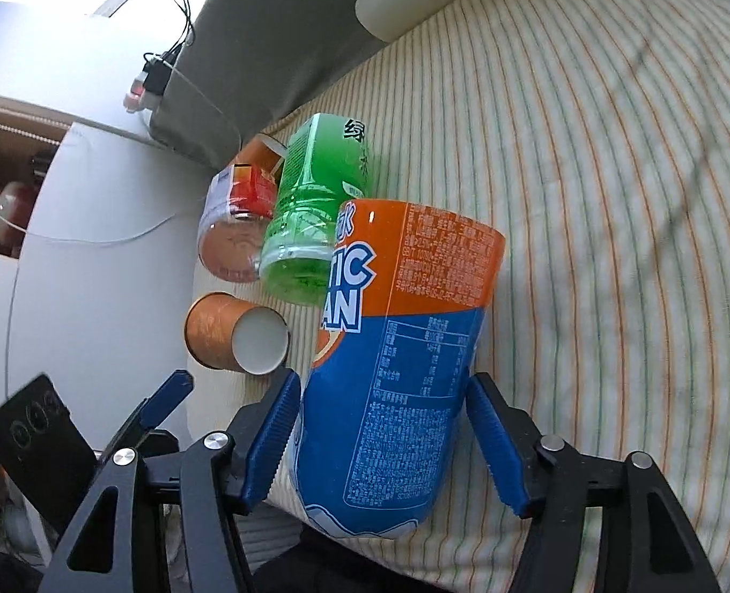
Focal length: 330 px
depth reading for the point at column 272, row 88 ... 39.1 centimetres
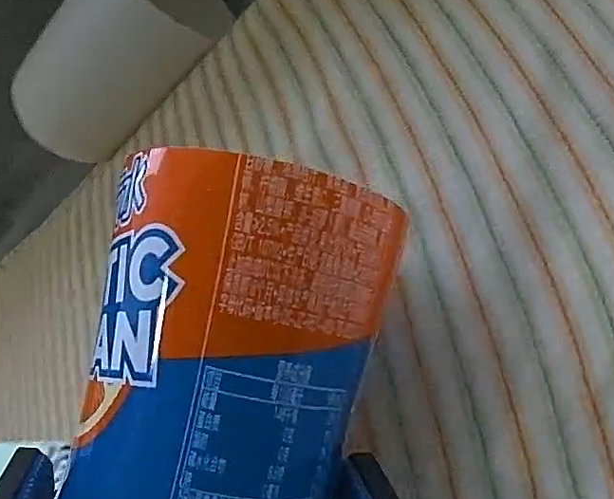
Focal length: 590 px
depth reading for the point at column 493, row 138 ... 14.3 centimetres
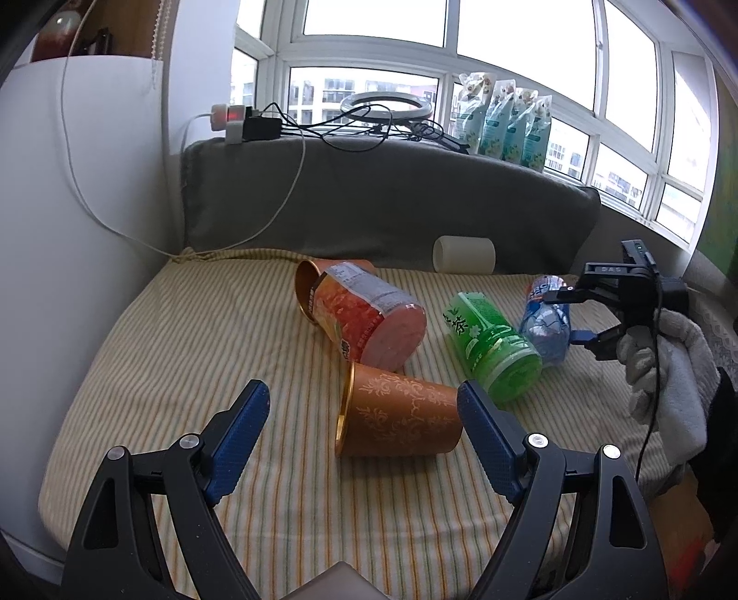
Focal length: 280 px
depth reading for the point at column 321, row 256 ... 48.3 centimetres
